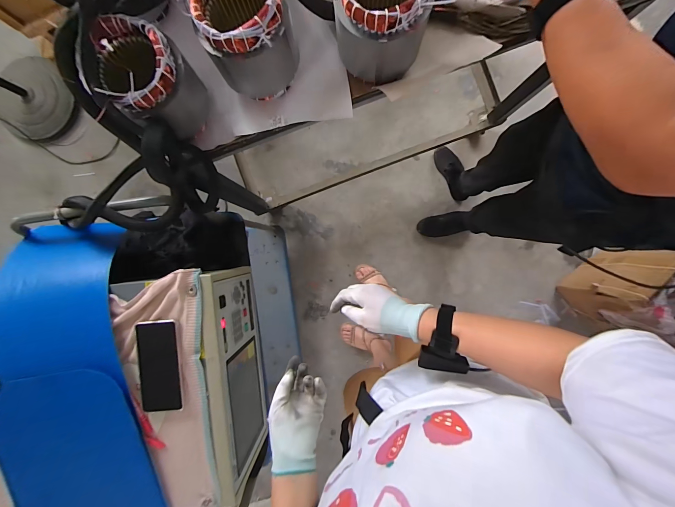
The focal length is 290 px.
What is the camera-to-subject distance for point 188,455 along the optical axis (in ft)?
1.68

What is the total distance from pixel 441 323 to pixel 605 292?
3.623ft

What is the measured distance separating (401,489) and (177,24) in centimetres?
83.3

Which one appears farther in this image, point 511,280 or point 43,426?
point 511,280

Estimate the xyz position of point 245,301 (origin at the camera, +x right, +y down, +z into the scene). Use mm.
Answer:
(-213, 111, 662)

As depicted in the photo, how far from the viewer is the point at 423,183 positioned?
1.35 meters

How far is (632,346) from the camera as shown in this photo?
0.24m

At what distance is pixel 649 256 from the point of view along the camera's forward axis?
104.4 centimetres

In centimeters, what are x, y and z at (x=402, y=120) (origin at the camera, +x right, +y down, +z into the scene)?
(30.5, -62.2, 133.0)

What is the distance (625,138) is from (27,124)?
1687mm

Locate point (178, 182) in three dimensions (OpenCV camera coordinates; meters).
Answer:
(-0.295, -0.131, 0.529)

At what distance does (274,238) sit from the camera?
1.20 metres

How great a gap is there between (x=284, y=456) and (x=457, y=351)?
28.4 cm

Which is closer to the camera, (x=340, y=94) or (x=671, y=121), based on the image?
(x=671, y=121)

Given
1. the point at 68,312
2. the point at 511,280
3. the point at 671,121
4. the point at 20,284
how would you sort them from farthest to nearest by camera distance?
the point at 511,280, the point at 68,312, the point at 20,284, the point at 671,121

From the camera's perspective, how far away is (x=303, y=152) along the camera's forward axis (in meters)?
1.32

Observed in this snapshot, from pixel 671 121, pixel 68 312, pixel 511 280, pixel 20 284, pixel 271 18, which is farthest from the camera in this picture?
pixel 511 280

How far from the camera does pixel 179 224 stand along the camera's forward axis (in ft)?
2.21

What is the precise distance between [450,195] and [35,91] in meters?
1.75

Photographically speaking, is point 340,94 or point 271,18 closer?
point 271,18

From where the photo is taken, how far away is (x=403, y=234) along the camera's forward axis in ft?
4.47

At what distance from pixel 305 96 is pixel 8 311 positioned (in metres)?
0.64

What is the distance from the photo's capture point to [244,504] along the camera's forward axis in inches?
24.66
